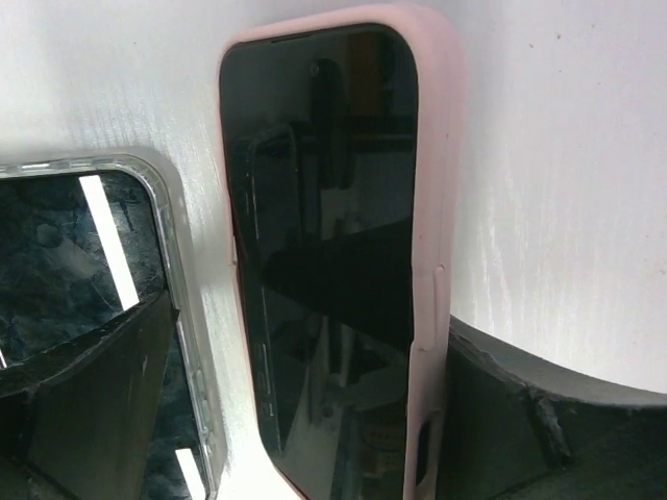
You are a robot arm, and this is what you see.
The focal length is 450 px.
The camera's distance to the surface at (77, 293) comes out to 6 inches.
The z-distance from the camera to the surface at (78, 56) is 5 inches.
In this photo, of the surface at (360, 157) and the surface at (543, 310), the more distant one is the surface at (543, 310).
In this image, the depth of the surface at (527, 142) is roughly 6 inches.
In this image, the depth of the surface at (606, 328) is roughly 7 inches.
